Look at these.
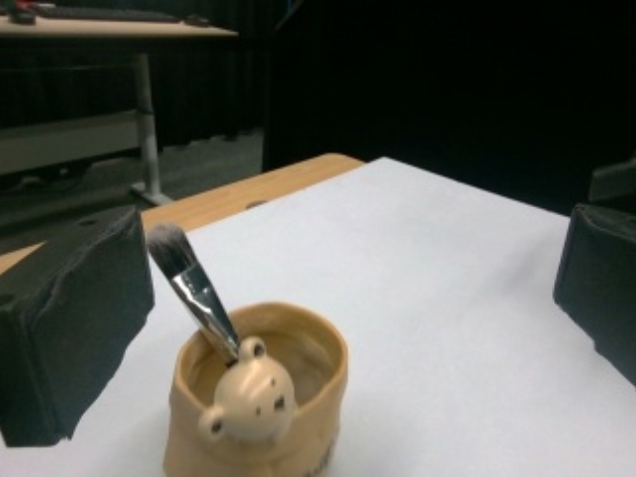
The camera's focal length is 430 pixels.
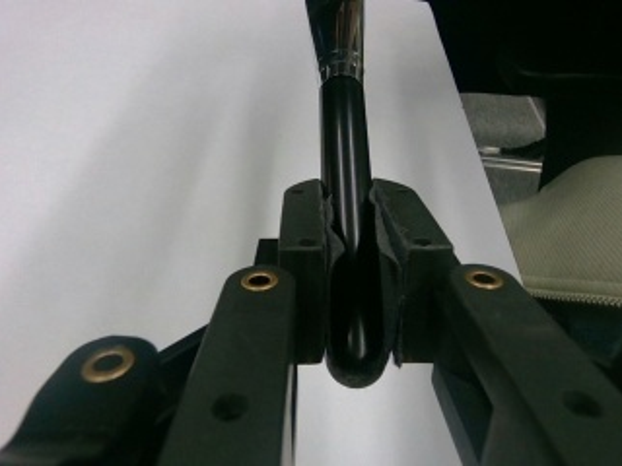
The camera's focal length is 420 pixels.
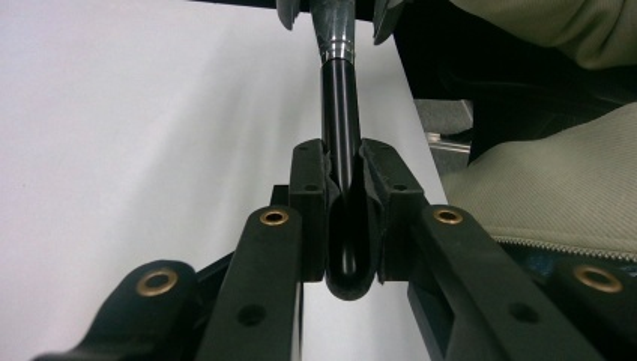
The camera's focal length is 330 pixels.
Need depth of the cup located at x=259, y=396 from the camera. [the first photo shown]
Approx. 142 millimetres.

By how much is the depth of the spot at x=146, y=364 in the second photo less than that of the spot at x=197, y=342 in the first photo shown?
133 millimetres.

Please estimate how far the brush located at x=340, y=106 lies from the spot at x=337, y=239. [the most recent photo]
Approx. 55 millimetres.

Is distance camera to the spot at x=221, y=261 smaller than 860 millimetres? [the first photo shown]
Yes.

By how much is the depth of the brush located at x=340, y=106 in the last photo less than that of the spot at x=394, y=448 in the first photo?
112 millimetres.

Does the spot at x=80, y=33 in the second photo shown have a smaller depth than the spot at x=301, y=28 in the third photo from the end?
Yes.

